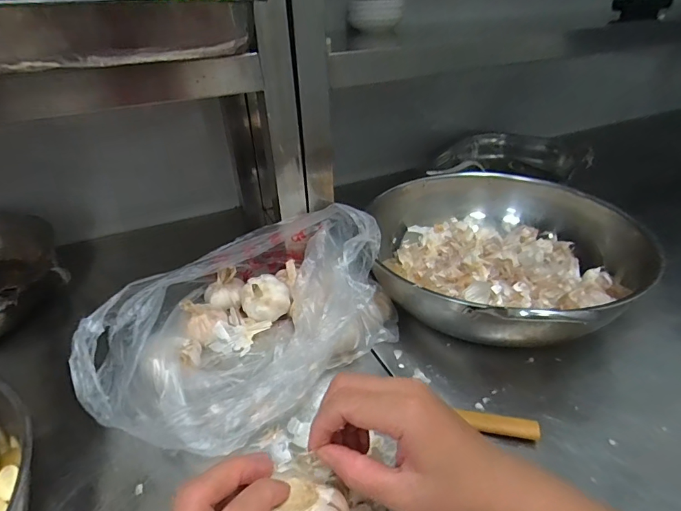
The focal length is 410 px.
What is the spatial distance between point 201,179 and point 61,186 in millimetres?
323

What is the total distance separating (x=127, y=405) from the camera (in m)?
0.41

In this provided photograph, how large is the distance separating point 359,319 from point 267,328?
0.386 ft

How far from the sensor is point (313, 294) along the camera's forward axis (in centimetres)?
46.8

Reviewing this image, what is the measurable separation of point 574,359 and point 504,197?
26.7 cm

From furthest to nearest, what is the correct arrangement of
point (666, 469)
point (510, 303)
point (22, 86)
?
point (22, 86) → point (510, 303) → point (666, 469)

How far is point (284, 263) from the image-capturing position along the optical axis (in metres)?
0.58

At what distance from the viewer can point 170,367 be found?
0.41 meters

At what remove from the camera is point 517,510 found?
0.779 feet

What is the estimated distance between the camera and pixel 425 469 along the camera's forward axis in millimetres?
234

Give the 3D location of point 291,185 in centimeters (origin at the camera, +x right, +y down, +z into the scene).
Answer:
(-6.5, -9.3, 54.6)

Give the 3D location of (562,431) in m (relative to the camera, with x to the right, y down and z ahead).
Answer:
(0.212, 0.168, 0.390)

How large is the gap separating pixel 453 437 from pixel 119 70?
41.86 inches

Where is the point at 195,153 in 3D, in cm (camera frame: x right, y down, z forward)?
(-39.0, -27.4, 110.4)

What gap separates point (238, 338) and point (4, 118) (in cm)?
81.6

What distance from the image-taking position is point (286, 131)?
20.04 inches

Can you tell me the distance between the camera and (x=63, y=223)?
100.9 centimetres

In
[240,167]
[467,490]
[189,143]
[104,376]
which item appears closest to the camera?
[467,490]

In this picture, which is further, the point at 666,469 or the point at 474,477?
the point at 666,469

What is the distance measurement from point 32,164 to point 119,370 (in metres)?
0.77

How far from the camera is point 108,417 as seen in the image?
37.7cm

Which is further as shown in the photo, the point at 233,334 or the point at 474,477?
the point at 233,334

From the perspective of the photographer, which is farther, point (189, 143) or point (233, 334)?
point (189, 143)
